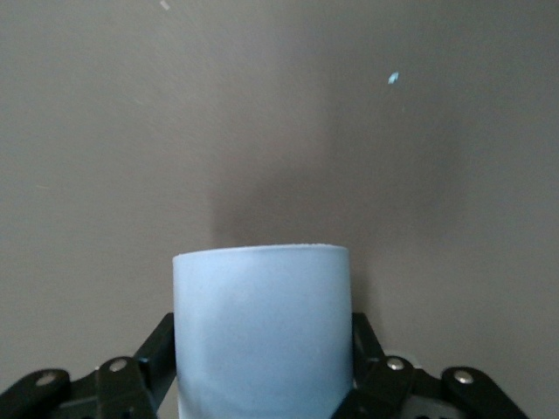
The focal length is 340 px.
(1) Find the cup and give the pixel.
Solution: (261, 328)
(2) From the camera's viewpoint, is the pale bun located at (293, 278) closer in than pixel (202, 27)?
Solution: I don't see any pale bun in this image.
